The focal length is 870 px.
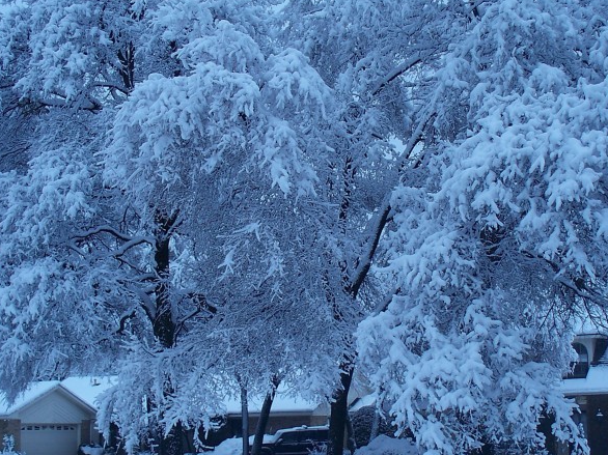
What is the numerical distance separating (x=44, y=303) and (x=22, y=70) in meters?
5.49

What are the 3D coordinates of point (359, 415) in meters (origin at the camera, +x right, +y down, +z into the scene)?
(2.47, 8.32, 38.66)

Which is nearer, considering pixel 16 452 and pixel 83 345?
pixel 83 345

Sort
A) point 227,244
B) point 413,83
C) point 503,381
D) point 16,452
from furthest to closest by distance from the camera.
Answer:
point 16,452
point 413,83
point 227,244
point 503,381

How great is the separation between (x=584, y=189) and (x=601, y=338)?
33.0 metres

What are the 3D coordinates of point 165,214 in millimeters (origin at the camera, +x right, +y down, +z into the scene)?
(-2605, -254, 16631)

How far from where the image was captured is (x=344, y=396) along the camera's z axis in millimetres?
18452

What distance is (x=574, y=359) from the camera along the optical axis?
1982 centimetres

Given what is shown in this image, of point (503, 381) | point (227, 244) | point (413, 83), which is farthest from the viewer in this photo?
point (413, 83)

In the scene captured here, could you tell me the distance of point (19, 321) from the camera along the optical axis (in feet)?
50.8

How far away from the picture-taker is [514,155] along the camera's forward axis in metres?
11.9

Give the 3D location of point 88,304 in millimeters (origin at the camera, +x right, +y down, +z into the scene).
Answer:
(-4006, 1432, 16528)

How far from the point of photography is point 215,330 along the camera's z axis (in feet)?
51.6

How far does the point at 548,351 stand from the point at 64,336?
9.50 meters

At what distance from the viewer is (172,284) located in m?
18.2

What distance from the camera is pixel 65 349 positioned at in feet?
56.9

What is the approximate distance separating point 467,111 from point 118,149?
603 cm

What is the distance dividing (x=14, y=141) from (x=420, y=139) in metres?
8.77

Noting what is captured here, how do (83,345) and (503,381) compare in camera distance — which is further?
(83,345)

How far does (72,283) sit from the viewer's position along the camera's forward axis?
16098 millimetres

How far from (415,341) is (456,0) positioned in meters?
6.52

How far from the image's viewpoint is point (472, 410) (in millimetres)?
12519

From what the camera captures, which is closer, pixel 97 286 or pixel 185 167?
pixel 185 167
